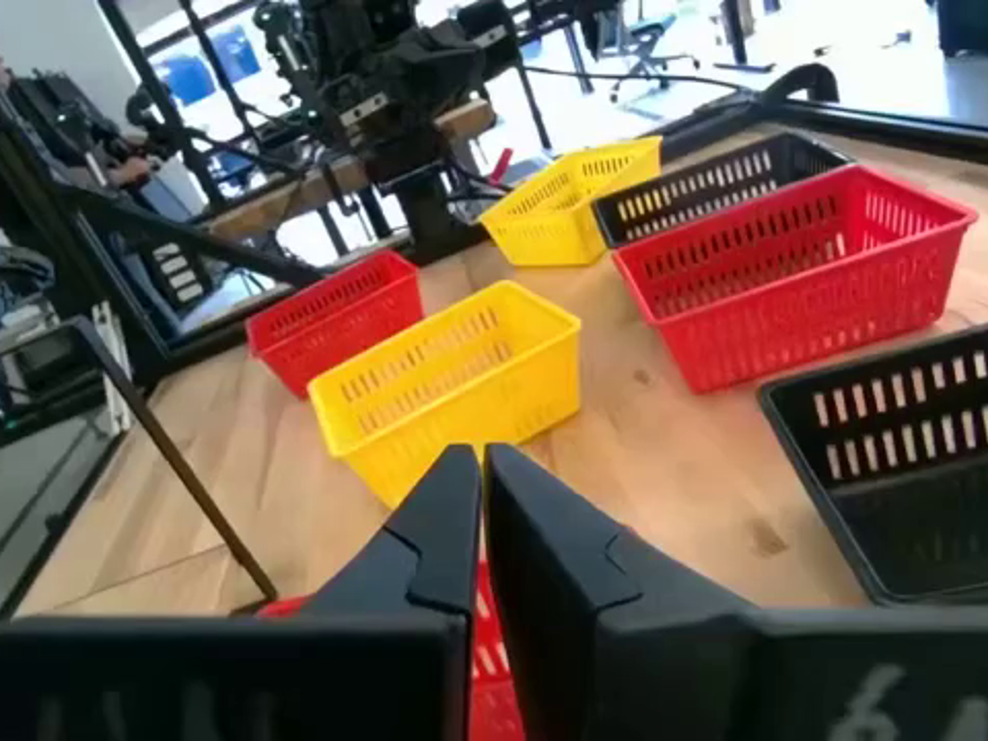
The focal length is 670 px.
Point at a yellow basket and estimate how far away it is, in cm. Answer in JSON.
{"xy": [540, 223], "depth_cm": 61.8}
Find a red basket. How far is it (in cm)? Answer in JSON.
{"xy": [754, 258], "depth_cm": 44.2}
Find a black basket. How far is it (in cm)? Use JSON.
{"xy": [787, 157], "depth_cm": 53.0}
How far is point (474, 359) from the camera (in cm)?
49.0
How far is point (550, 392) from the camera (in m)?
0.396
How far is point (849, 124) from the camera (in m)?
0.626
